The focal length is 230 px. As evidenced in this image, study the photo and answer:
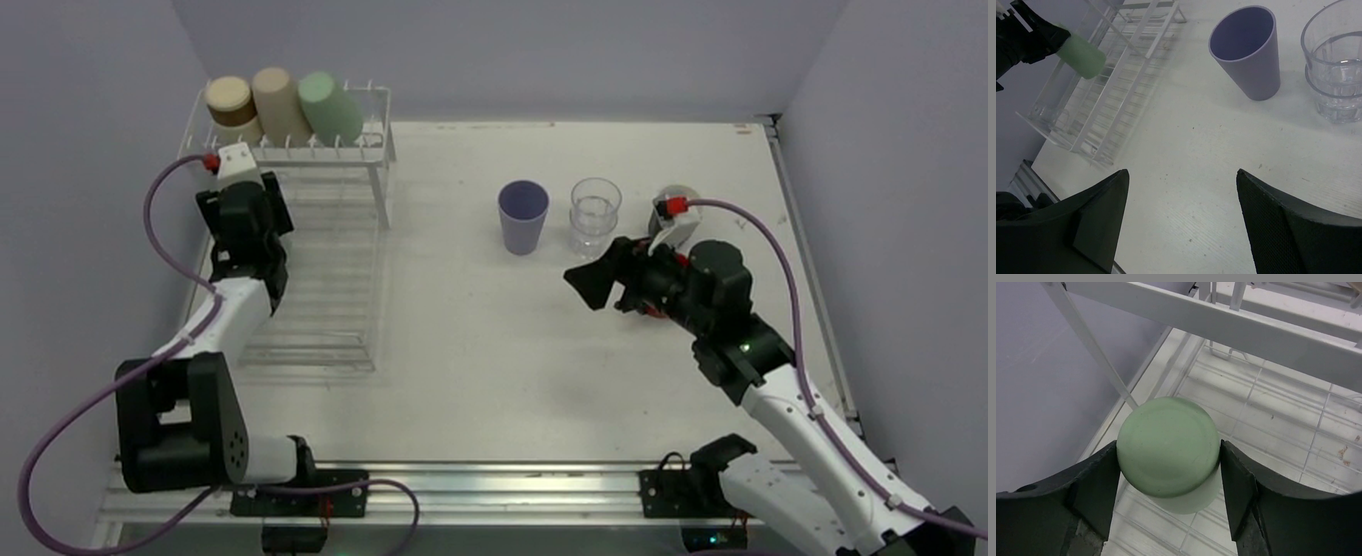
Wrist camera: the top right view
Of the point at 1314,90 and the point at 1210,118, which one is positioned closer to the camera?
the point at 1314,90

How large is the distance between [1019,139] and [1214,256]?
0.68m

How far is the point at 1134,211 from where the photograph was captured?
0.43 metres

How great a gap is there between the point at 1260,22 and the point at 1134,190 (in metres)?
0.36

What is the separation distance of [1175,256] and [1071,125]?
473 mm

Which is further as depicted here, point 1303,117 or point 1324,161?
point 1303,117

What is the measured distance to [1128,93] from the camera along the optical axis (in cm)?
47.7

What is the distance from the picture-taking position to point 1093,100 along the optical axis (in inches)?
24.97

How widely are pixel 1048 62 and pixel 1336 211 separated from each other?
2.606 feet

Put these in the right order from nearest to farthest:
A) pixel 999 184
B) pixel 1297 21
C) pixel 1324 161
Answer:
1. pixel 1324 161
2. pixel 1297 21
3. pixel 999 184

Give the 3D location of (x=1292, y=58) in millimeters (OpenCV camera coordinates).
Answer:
(183, -137, 374)

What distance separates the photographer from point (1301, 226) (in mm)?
65

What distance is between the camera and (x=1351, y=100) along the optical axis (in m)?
0.24

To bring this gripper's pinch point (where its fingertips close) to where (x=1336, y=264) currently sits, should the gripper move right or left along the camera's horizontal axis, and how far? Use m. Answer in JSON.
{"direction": "right", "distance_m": 0.039}

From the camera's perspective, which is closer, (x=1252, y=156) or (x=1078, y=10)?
(x=1252, y=156)

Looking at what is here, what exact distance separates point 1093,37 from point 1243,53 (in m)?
0.48

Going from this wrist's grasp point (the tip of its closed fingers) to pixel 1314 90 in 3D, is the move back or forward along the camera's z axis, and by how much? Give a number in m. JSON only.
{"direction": "forward", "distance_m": 0.104}

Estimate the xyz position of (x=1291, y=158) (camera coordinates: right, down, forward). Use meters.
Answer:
(0.155, 0.027, 0.323)

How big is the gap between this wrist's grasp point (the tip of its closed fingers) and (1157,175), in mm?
291

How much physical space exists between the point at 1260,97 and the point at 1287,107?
0.149 feet

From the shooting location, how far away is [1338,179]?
28.6cm

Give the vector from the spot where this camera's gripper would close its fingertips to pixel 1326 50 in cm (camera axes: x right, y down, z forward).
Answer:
(16.3, -12.0, 10.2)

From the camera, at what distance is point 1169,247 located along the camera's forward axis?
370 mm

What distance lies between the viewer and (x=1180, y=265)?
351mm

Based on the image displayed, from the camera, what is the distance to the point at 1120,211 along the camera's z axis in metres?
0.13

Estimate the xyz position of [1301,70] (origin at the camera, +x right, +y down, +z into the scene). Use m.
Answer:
(0.190, -0.114, 0.360)

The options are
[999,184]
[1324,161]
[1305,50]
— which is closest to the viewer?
[1305,50]
